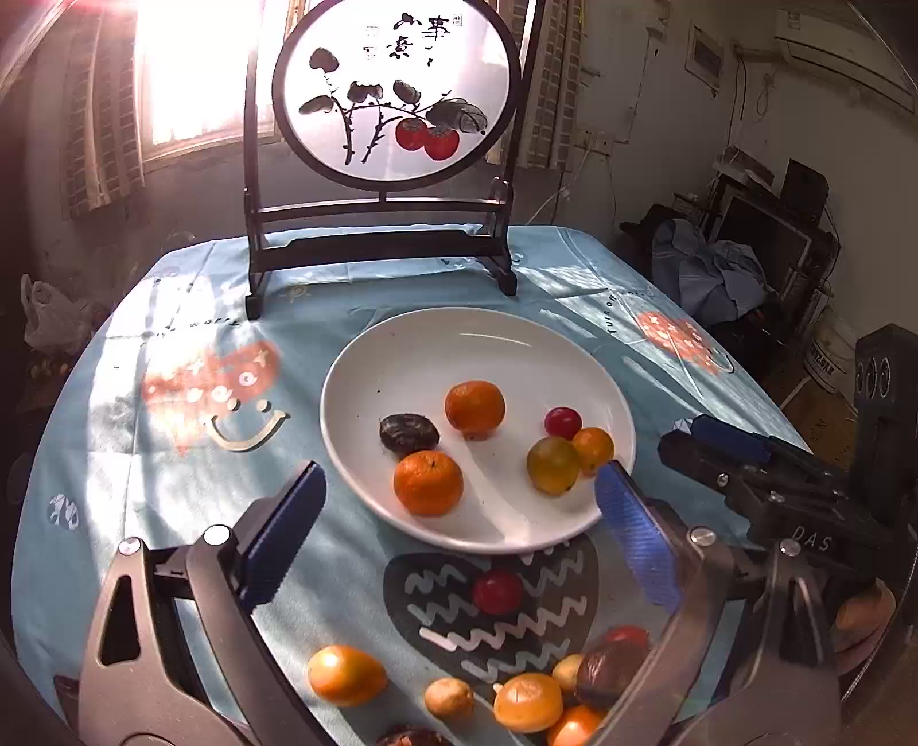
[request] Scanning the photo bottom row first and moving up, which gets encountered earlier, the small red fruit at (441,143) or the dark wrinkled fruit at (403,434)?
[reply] The dark wrinkled fruit.
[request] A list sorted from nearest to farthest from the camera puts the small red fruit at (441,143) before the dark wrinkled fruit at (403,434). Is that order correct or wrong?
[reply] Wrong.
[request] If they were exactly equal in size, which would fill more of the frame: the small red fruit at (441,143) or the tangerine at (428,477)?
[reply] The tangerine.
